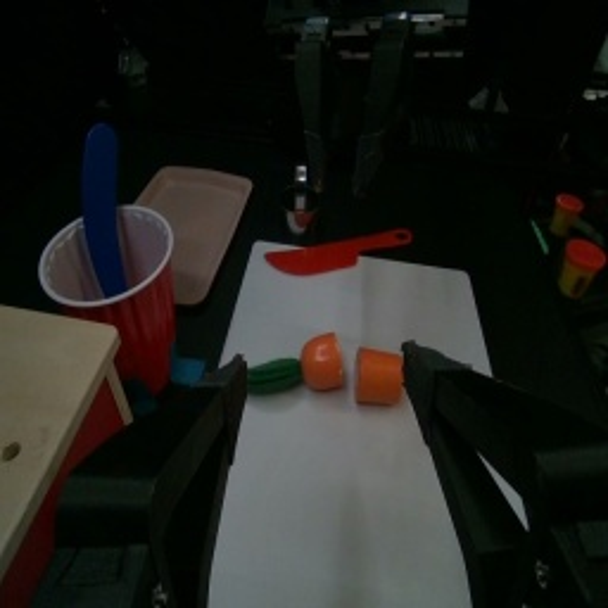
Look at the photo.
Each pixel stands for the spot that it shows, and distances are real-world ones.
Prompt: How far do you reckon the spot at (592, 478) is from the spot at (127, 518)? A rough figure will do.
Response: 3 inches.

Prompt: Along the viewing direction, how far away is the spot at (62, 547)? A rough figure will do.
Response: 3 inches.

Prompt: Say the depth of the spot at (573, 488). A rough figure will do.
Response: 3 inches.

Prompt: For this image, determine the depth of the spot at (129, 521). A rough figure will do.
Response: 3 inches.

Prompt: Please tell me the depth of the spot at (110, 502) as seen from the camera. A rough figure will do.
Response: 3 inches.

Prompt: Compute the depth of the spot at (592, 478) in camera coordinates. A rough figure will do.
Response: 3 inches.

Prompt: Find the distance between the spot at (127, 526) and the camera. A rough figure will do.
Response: 3 inches.

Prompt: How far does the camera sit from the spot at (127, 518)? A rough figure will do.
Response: 3 inches.

